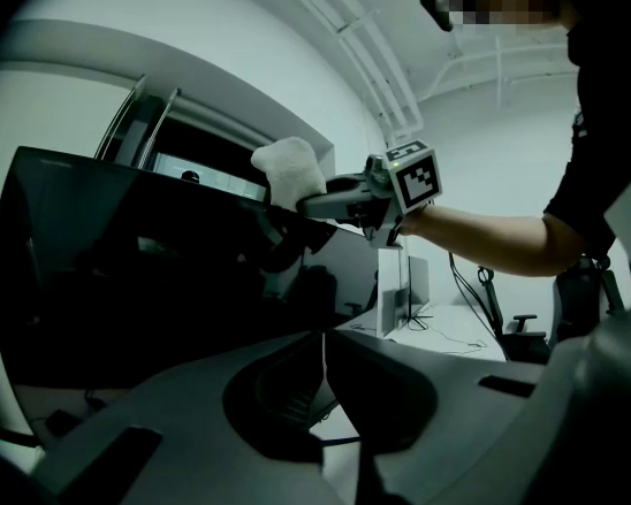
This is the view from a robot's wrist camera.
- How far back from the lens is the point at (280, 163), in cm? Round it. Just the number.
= 19
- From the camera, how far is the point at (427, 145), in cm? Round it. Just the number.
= 16
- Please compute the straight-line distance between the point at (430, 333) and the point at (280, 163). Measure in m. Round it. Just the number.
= 1.15
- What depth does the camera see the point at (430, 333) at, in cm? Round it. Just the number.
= 86
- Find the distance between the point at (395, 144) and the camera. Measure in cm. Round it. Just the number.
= 164
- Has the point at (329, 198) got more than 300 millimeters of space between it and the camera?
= No.
